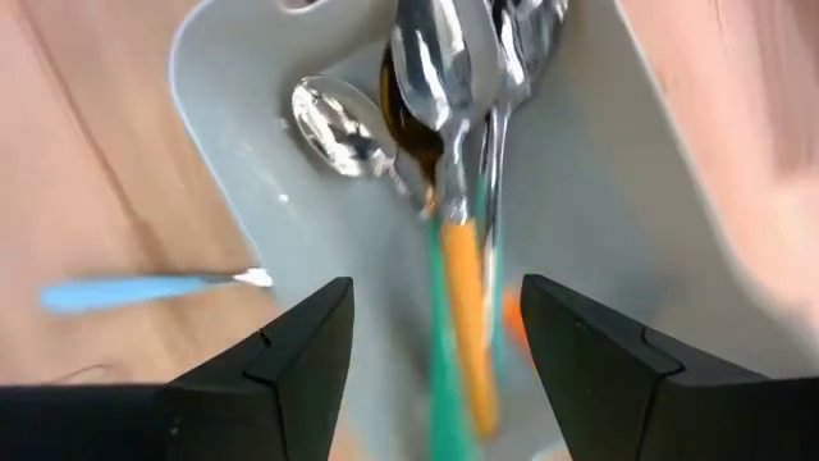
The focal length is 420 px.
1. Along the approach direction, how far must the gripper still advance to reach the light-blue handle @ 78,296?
In the gripper's forward direction, the gap from the tips to the light-blue handle @ 78,296 measures 10.8 cm.
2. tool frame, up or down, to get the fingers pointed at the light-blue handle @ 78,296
In the gripper's frame, pointing straight at the light-blue handle @ 78,296 requires the gripper to move down.
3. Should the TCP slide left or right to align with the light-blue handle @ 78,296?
Relative to my fingers, the light-blue handle @ 78,296 is on my left.
